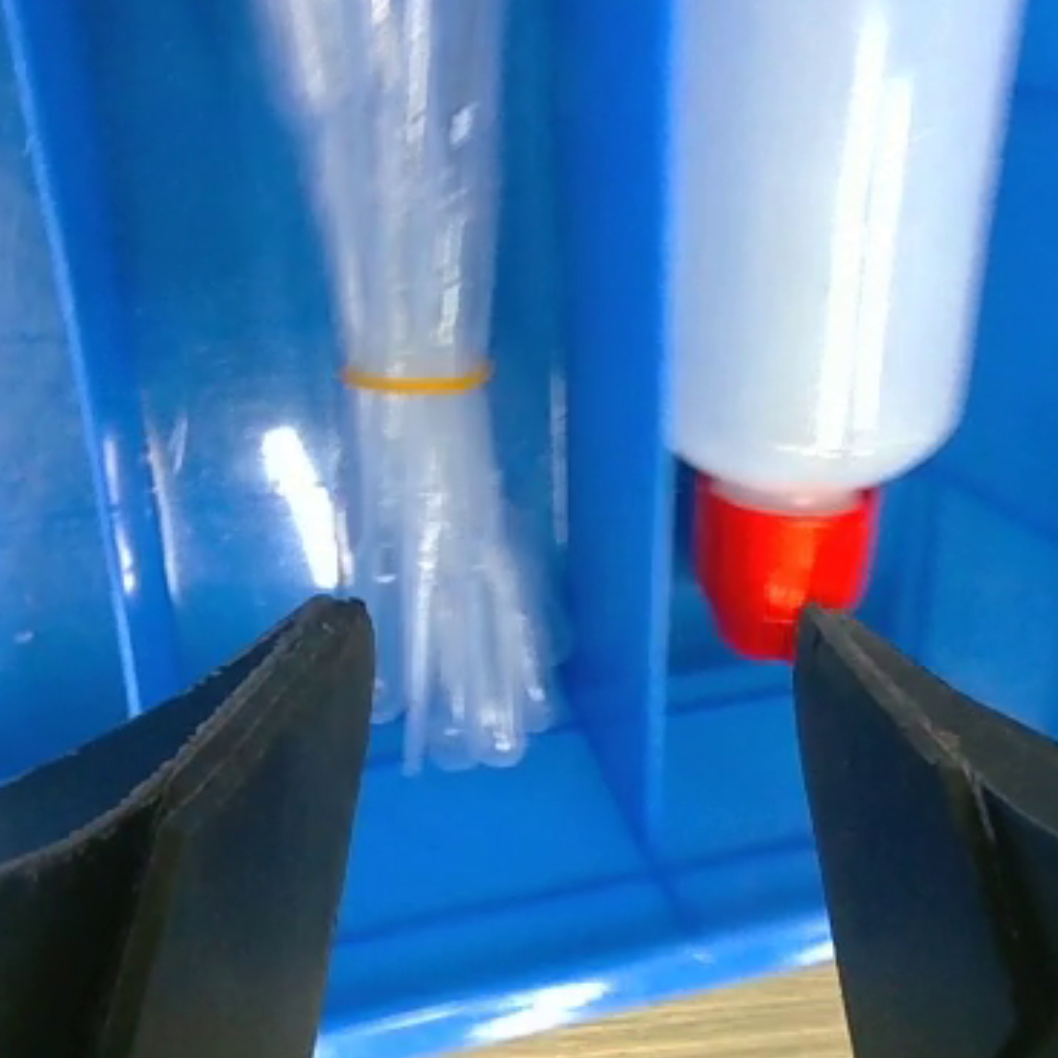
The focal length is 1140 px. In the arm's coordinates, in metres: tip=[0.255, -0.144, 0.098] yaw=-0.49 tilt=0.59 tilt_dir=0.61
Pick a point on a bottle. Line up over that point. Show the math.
Bottle: at (848, 165)
Spot straight below the gripper: (487, 481)
Error right in the picture ≈ 0.052 m
Error up in the picture ≈ 0.055 m
Picture right, in the arm's axes = (cos(yaw), sin(yaw)) = (cos(-0.49), sin(-0.49)) = (0.882, -0.471)
Picture up, in the arm's axes = (-sin(yaw), cos(yaw)) = (0.471, 0.882)
Move = error right × picture right + error up × picture up = 0.052 × (0.882, -0.471) + 0.055 × (0.471, 0.882) = (0.072, 0.024) m
Target = tip + move = (0.255, -0.144) + (0.072, 0.024) = (0.327, -0.120) m
Distance to move = √(0.072² + 0.024²) = 0.076 m
Lined up already (within 0.02 m)? 0.076 ≥ 0.02, so no
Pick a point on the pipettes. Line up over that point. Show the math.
Pipettes: at (416, 396)
Spot straight below the gripper: (487, 481)
Error right in the picture ≈ -0.011 m
Error up in the picture ≈ 0.017 m
Picture right, in the arm's axes = (cos(yaw), sin(yaw)) = (cos(-0.49), sin(-0.49)) = (0.882, -0.471)
Picture up, in the arm's axes = (-sin(yaw), cos(yaw)) = (0.471, 0.882)
Move = error right × picture right + error up × picture up = -0.011 × (0.882, -0.471) + 0.017 × (0.471, 0.882) = (-0.002, 0.020) m
Target = tip + move = (0.255, -0.144) + (-0.002, 0.020) = (0.253, -0.124) m
Distance to move = √((-0.002)² + 0.020²) = 0.02010 m
Lined up already (within 0.02 m)? 0.02010 ≥ 0.02, so no
